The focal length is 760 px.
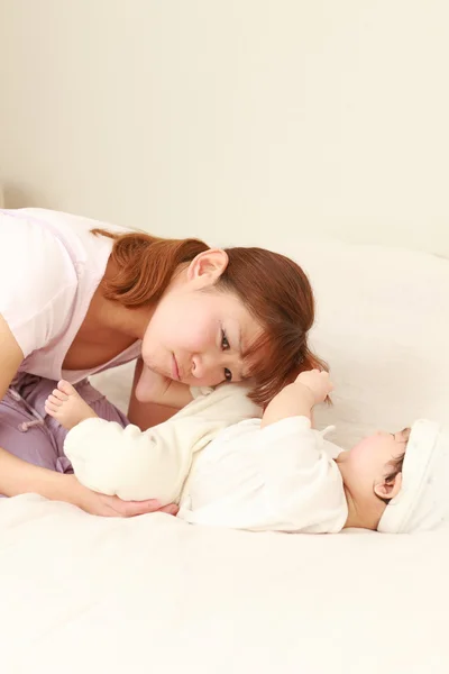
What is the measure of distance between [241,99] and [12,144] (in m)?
0.86

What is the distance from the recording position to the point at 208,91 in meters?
1.93

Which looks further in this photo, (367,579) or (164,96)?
(164,96)

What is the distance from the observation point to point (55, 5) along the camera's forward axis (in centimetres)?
215

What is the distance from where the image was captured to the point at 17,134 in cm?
235

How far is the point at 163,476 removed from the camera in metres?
0.99

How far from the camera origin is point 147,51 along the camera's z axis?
6.62 ft

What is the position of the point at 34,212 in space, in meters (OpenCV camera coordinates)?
(-0.31, -0.20, 1.23)

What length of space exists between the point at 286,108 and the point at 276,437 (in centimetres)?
108

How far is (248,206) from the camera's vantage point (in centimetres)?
194

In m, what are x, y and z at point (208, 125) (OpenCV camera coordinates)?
(-0.04, -0.54, 1.95)

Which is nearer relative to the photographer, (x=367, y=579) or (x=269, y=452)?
(x=367, y=579)

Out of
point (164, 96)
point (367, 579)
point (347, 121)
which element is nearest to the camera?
point (367, 579)

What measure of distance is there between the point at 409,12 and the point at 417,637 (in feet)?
4.36

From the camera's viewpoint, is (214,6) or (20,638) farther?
(214,6)

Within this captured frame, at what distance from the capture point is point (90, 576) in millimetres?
723

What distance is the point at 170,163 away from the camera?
2.06 metres

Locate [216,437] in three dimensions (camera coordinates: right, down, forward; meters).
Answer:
(-0.01, 0.14, 1.05)

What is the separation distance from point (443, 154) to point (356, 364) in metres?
0.56

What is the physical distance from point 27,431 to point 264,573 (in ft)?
1.94

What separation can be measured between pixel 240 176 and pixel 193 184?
0.16 metres

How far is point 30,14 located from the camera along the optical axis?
86.8 inches

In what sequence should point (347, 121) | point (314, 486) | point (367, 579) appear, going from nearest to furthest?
point (367, 579), point (314, 486), point (347, 121)
